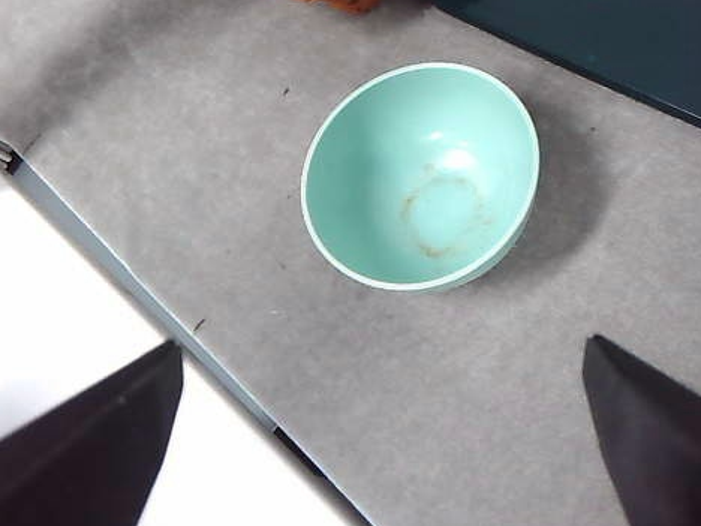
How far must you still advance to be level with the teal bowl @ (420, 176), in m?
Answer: About 0.256 m
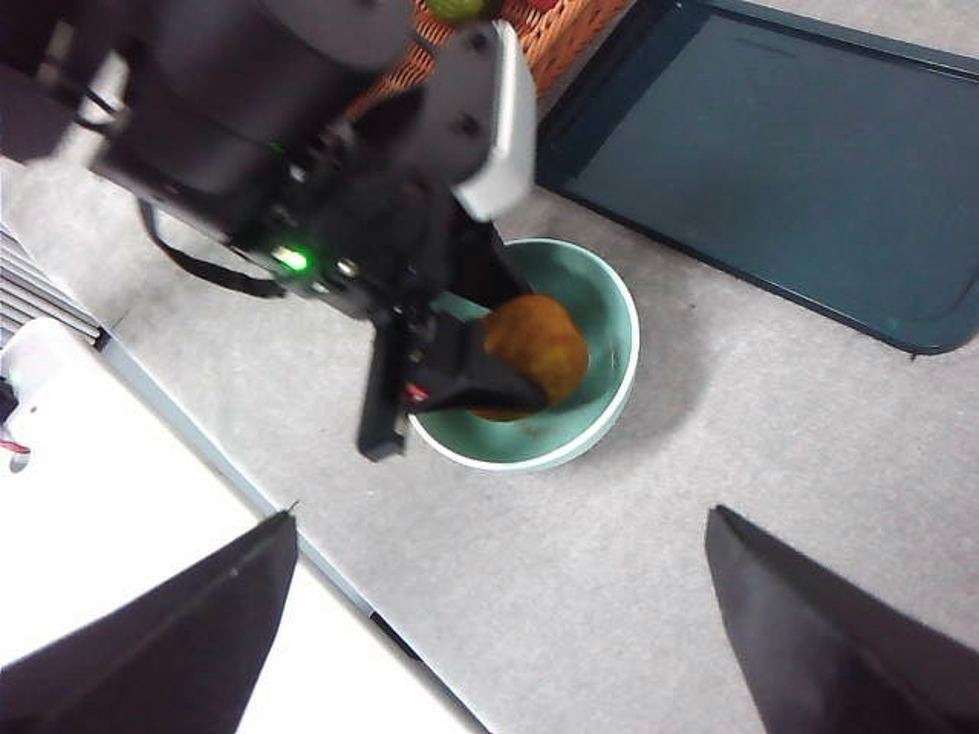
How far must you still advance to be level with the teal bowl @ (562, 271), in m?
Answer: About 0.234 m
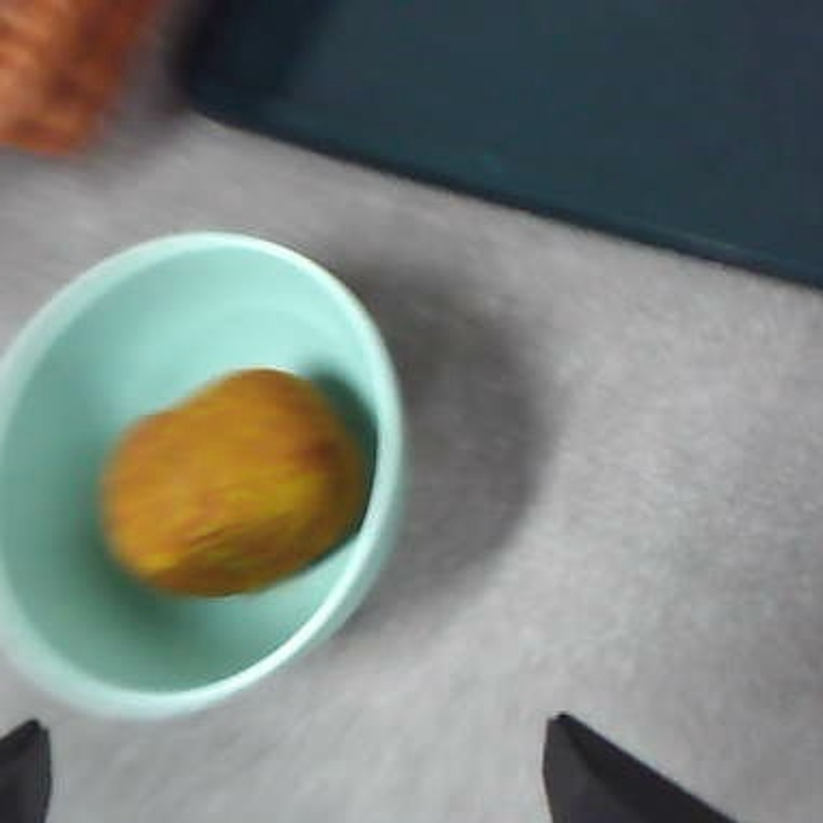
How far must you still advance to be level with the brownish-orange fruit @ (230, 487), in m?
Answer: About 0.125 m
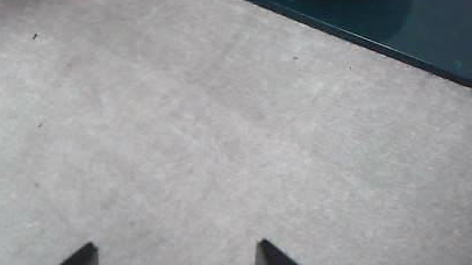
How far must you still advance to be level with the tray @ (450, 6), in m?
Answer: About 0.220 m
